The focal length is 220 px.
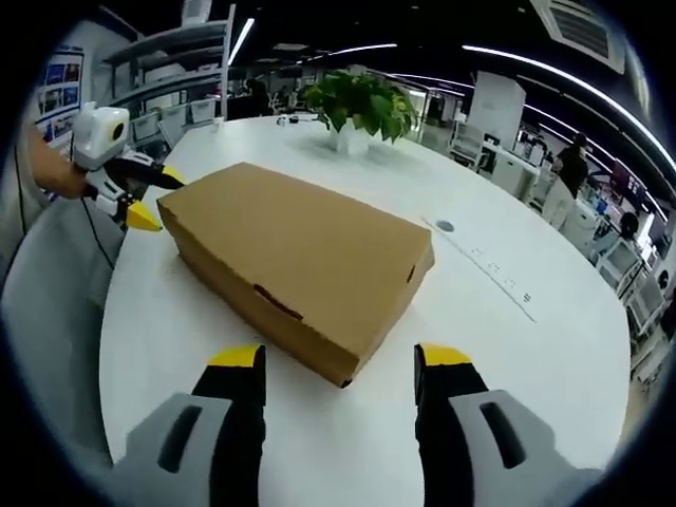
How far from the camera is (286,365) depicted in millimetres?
182

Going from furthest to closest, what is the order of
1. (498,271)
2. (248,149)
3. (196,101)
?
1. (196,101)
2. (248,149)
3. (498,271)

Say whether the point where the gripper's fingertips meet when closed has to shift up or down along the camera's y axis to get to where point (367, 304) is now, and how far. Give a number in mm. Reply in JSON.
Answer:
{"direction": "up", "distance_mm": 21}

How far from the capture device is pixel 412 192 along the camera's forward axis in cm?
50.5

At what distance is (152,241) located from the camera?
285 mm

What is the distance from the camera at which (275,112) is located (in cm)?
464.1

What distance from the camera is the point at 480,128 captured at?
3.920 metres

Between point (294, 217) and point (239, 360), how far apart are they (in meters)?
0.144

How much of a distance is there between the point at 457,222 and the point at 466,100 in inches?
230.73

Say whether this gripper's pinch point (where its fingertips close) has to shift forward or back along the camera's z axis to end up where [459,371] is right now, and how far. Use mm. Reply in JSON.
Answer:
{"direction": "back", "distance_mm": 59}

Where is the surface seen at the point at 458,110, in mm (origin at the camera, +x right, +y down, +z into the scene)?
(3029, -3518, 4221)

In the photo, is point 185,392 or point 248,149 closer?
point 185,392

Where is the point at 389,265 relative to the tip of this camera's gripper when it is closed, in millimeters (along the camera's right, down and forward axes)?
(27, -43, 38)

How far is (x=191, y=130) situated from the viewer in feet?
3.748

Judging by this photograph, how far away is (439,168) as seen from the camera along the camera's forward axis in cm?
71.9

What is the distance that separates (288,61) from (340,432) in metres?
7.066

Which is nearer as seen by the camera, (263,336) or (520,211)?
(263,336)

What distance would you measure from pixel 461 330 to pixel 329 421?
0.181 m

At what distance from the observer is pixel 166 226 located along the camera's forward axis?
0.733 ft

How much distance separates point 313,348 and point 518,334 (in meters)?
0.281

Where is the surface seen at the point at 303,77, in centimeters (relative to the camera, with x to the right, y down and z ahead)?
(-100.6, -488.5, 489.2)

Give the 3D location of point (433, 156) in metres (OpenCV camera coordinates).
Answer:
(0.413, -0.405, 0.852)

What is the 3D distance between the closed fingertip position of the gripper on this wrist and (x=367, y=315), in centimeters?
1.7

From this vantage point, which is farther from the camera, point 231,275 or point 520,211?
point 520,211

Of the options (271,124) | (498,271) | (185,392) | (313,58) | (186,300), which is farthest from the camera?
(313,58)

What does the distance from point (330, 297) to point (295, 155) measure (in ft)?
1.989

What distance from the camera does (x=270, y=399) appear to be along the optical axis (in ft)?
0.507
